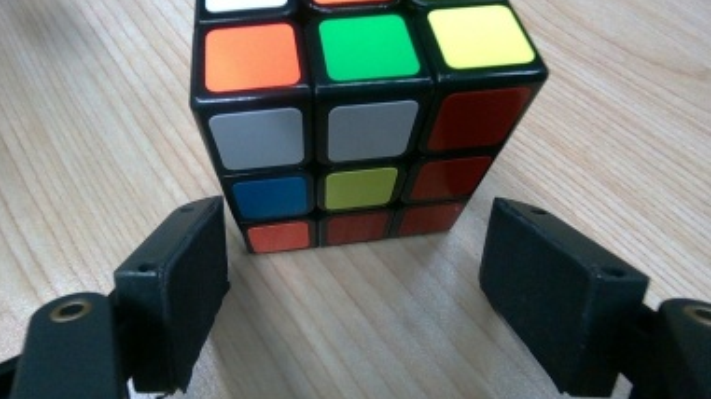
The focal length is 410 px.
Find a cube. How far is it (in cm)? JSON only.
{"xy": [366, 84], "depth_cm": 5.4}
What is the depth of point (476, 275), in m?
0.105
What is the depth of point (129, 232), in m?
0.111
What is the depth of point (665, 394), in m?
0.056
